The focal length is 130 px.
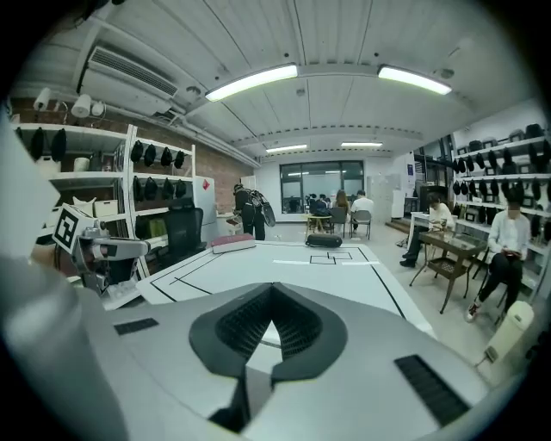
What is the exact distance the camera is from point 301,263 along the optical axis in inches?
18.65

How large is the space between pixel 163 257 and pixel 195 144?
8.541 ft

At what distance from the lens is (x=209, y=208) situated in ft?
7.386

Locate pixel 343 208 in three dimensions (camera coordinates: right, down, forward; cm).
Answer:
(156.4, -21.8, 280.7)

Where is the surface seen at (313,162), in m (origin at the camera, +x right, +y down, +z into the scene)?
(1.512, -2.214, 4.796)

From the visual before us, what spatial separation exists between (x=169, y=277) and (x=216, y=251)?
9.94 inches

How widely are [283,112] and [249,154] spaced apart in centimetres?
262.9

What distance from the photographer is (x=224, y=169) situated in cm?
353.1

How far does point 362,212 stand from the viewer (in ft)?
8.946

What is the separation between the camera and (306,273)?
407 millimetres

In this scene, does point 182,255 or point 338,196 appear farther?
point 338,196

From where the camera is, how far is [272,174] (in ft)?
17.031

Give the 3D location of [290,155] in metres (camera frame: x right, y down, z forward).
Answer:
(0.604, -2.533, 4.917)

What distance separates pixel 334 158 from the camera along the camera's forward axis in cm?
458.7

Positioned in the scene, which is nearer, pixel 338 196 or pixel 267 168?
pixel 338 196

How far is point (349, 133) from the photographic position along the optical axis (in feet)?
9.038

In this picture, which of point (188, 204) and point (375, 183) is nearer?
point (188, 204)

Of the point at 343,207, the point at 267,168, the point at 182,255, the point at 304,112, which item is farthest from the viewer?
the point at 267,168

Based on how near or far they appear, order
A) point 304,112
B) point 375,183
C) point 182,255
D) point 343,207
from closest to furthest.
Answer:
point 182,255
point 304,112
point 343,207
point 375,183

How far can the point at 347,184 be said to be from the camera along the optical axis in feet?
15.348

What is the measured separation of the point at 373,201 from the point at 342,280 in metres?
5.117

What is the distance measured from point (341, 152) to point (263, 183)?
342.1 cm

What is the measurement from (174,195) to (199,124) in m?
2.044
